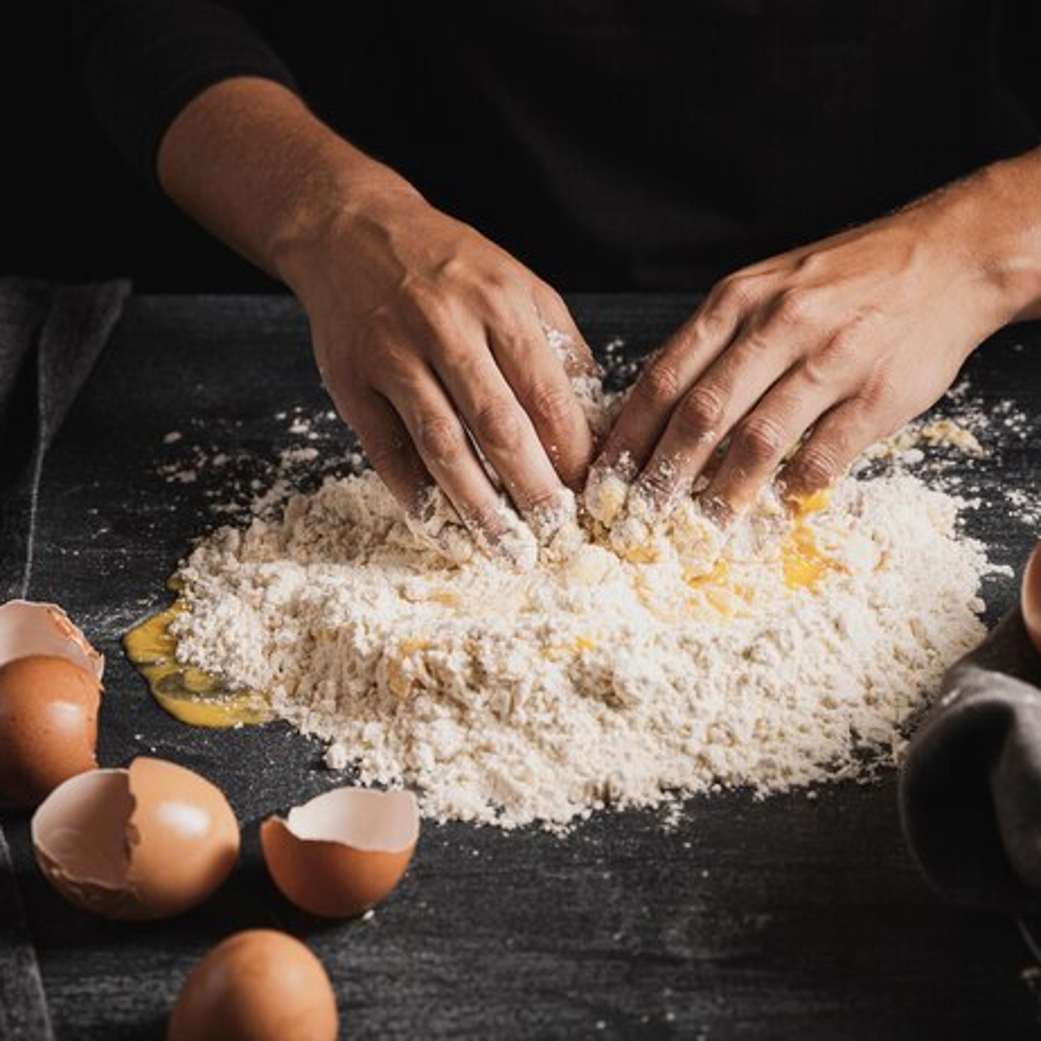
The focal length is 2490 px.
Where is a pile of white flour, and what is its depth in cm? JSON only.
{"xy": [593, 650], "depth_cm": 85.6}
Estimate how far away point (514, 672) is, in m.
0.848
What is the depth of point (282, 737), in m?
0.859
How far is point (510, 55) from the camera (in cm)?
118.7
